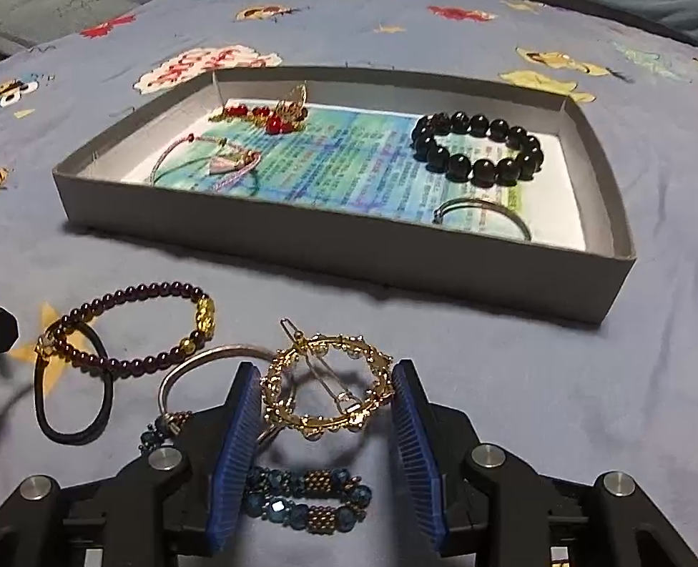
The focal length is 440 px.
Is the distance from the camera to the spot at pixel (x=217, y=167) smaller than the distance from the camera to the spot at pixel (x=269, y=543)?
No
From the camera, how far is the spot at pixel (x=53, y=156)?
Approximately 29.9 cm.
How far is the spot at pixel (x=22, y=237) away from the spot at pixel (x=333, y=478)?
Best guess: 23.7 cm.
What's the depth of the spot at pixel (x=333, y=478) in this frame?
Maybe 12.0 cm.
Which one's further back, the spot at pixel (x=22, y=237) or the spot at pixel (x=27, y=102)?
That's the spot at pixel (x=27, y=102).
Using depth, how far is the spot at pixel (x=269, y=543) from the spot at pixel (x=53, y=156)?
Looks like 34.5 cm.
